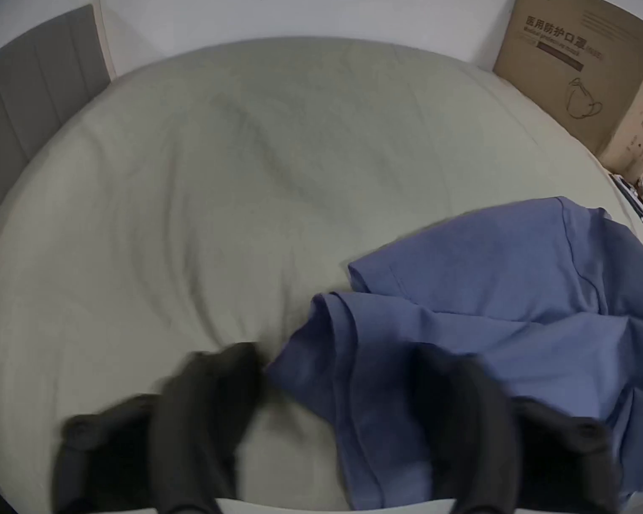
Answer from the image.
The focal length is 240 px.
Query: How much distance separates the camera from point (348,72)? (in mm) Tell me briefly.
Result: Looking through the camera, point (348,72) is about 298 mm away.
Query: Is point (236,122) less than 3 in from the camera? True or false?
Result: false
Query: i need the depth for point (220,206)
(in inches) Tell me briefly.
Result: Looking through the camera, point (220,206) is about 5.6 in away.
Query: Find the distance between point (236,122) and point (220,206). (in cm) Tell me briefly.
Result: The actual distance between point (236,122) and point (220,206) is close to 11.4 cm.
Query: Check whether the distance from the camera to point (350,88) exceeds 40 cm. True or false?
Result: false
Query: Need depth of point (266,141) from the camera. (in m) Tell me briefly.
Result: Point (266,141) sits 0.181 m from the camera.
